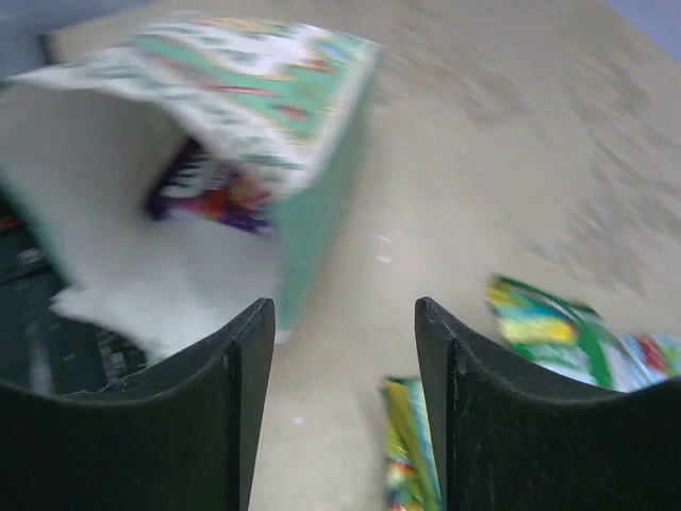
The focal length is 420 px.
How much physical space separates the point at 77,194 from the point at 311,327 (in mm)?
208

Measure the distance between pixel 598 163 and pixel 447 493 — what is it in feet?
1.517

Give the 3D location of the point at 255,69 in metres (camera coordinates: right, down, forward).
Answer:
(-0.053, -0.111, 0.241)

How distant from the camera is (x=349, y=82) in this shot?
0.299 m

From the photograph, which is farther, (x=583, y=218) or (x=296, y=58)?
(x=583, y=218)

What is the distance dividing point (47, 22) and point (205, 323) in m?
0.496

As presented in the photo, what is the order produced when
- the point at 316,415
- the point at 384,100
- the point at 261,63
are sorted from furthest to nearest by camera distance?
1. the point at 384,100
2. the point at 316,415
3. the point at 261,63

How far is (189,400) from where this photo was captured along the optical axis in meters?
0.069

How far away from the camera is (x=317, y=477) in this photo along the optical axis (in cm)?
32.4

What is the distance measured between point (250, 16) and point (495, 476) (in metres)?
0.626

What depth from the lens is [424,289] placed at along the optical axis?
390 millimetres

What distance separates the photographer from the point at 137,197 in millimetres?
362

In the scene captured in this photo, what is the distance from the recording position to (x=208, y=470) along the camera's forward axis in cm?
7.8

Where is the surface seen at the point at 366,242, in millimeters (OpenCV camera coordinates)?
(19, -19, 412)

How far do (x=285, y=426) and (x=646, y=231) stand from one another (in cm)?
39.7

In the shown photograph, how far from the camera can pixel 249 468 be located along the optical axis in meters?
0.112

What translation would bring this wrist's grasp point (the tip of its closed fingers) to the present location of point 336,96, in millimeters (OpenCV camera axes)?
(-6, -125, 127)

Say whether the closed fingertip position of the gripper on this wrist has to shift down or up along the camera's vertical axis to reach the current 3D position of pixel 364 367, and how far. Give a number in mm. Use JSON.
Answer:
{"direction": "down", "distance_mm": 76}

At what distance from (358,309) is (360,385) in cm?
6.8

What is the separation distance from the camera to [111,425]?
0.156ft

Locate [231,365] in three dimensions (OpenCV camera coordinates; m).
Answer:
(-0.026, 0.023, 0.093)

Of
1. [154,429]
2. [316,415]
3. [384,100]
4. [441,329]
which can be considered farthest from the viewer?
[384,100]

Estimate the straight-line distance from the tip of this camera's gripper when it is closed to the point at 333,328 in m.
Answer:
0.230

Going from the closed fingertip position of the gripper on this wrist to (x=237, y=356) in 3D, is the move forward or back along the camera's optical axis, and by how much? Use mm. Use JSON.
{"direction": "back", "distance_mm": 52}

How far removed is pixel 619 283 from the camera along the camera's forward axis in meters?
0.393

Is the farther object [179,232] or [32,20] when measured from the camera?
[32,20]

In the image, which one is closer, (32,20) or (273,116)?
(273,116)
